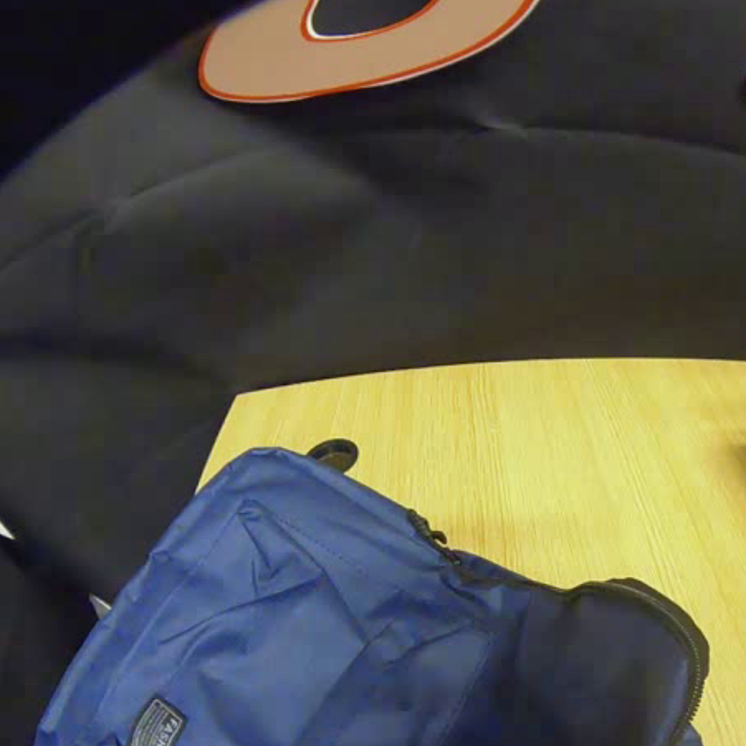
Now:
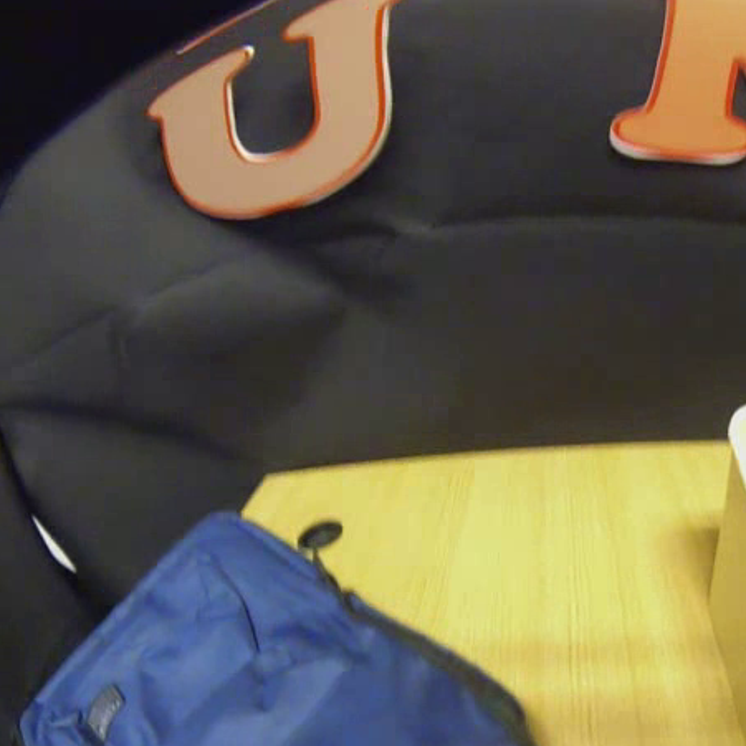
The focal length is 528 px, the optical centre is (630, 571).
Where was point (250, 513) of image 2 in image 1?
[239, 441]
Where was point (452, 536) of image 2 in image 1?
[493, 456]
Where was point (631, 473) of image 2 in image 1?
[658, 391]
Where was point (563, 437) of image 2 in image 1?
[585, 350]
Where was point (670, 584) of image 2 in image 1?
[730, 500]
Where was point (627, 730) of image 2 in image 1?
[727, 639]
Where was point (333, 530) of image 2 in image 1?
[345, 451]
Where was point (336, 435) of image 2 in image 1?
[331, 346]
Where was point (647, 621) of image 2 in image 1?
[719, 541]
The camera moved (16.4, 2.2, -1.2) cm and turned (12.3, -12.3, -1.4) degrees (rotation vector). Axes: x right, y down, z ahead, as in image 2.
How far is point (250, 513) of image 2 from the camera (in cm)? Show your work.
Same point in image 1: (239, 441)
Lens distortion: too large to triangulate
Estimated depth ≈ 56.4 cm
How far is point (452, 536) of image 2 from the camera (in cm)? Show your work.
Same point in image 1: (493, 456)
Lens distortion: too large to triangulate
Estimated depth ≈ 52.8 cm
